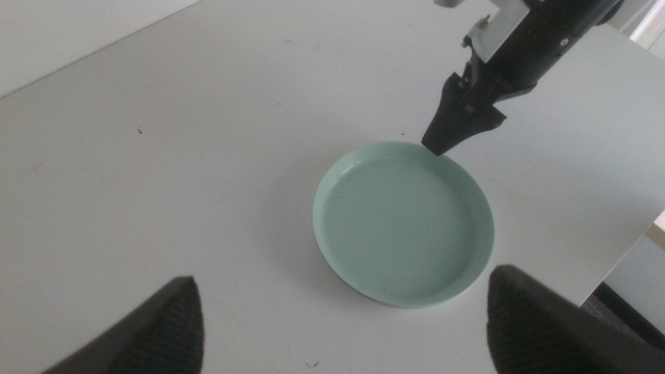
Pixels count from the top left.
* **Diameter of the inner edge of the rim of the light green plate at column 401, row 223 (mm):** 183
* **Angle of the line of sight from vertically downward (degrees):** 32
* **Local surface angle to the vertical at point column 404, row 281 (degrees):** 85
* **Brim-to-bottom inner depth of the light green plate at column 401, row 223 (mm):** 22
